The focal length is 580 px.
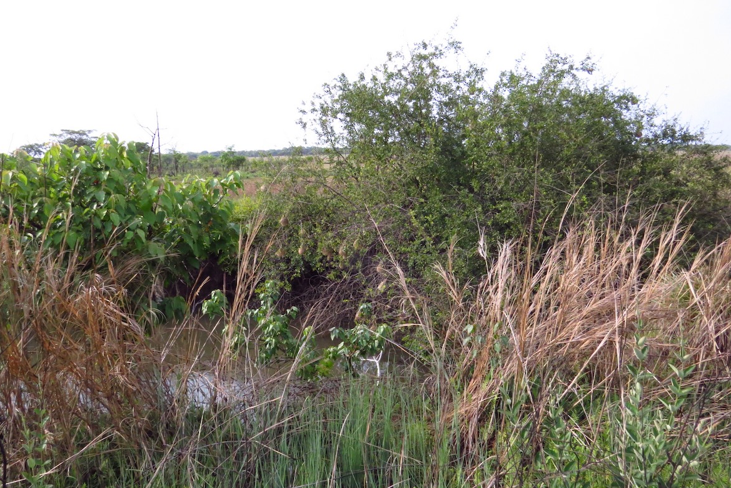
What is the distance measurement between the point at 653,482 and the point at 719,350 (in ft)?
4.60

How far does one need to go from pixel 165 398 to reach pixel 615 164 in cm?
614

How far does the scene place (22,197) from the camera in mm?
5187

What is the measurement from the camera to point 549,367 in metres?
2.38

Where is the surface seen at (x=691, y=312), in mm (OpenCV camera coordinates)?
(1967, 415, 3468)

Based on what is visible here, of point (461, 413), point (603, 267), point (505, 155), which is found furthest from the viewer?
point (505, 155)

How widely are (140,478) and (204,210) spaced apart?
152 inches

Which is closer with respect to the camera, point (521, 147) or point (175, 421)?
point (175, 421)

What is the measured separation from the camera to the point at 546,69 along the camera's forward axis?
23.7 ft

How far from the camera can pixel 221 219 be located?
6.25 meters

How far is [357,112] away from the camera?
6.99 meters

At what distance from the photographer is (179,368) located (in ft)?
9.60

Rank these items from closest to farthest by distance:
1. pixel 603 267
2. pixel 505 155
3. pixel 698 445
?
1. pixel 698 445
2. pixel 603 267
3. pixel 505 155

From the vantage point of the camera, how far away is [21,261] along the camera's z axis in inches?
102

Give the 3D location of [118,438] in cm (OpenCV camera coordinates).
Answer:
(-117, 92, 273)

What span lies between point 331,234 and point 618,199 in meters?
3.14

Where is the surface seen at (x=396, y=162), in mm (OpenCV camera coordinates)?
(358, -938, 6597)

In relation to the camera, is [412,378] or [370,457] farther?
[412,378]

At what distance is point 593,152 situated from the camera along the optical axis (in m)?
6.64

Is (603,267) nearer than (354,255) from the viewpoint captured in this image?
Yes

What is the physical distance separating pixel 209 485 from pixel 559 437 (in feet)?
4.86

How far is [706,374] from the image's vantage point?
9.54 ft

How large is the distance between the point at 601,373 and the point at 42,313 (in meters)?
2.74
